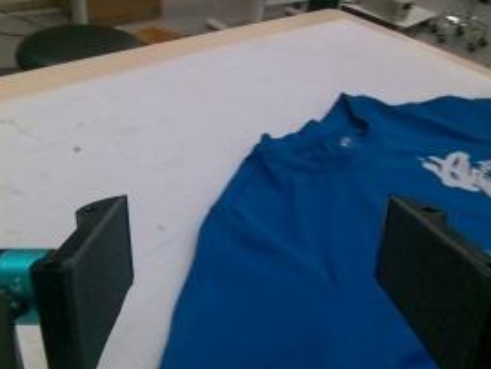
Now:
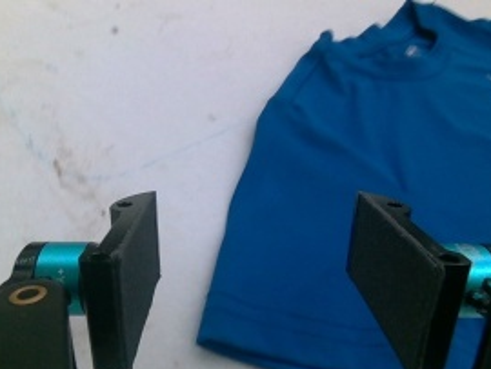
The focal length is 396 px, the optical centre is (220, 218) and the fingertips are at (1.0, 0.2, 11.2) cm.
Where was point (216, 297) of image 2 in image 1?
out of view
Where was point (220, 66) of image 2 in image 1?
[170, 175]
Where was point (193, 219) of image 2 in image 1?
[138, 330]
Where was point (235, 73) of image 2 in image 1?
[183, 181]
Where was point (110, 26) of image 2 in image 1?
[72, 146]
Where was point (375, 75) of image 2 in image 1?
[312, 170]
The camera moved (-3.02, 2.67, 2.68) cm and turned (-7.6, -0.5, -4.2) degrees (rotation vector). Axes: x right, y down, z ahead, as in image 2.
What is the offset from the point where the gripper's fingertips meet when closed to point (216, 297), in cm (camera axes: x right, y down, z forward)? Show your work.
In image 1: out of view, so can't triangulate
Depth: about 15.3 cm
Right of the camera = (x - centre x) * depth / focal length = (216 - 220) * 15.3 / 396 = -0.2 cm
Down from the camera = (y - centre y) * depth / focal length = (297 - 218) * 15.3 / 396 = 3.1 cm
Offset = (right, down, depth) - fingertips = (-0.2, 3.1, 15.3) - (1.0, 0.2, 11.2) = (-1.2, 2.9, 4.1) cm
Between the fingers? no
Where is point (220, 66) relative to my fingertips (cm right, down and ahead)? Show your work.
In image 1: (170, 175)
Lens distortion: small
Corrected for the turn = (170, 175) rotated by (7.6, 0.5, 4.2) degrees = (178, 117)
Disparity in y = 117 - 66 = 51 px
Pixels from centre = 117 - 218 = -101 px
Depth = (focal length * move down - pixels from centre * move ahead) / disparity = (396 * 2.67 - (-101) * 2.68) / 51 = (1057.32 - (-270.68)) / 51 = 1328 / 51 = 26.0 cm
Right of the camera = (x - centre x) * depth / focal length = (220 - 220) * 26.0 / 396 = 0.0 cm
Down from the camera = (y - centre y) * depth / focal length = (66 - 218) * 26.0 / 396 = -10.0 cm
Offset = (right, down, depth) - fingertips = (0.0, -10.0, 26.0) - (1.0, 0.2, 11.2) = (-1.0, -10.2, 14.8) cm
Between the fingers? no
